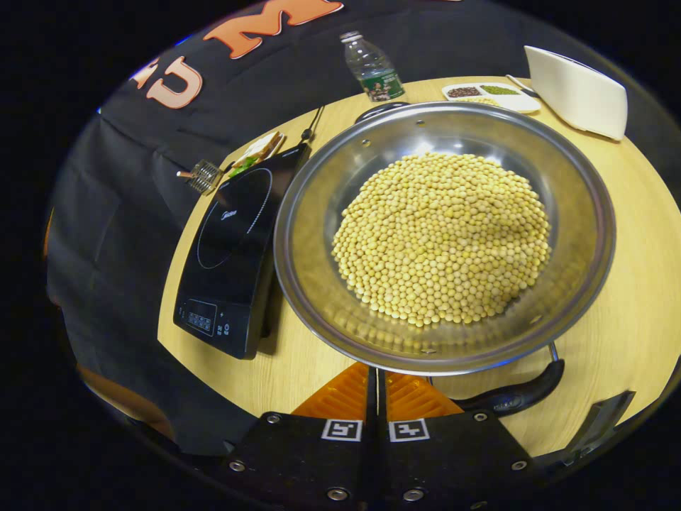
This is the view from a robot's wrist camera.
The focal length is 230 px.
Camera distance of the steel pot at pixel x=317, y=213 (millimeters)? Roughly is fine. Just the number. 219
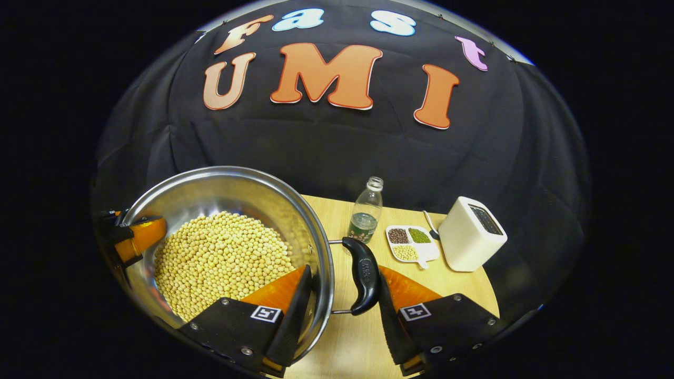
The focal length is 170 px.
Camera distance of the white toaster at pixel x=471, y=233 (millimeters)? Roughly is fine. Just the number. 313
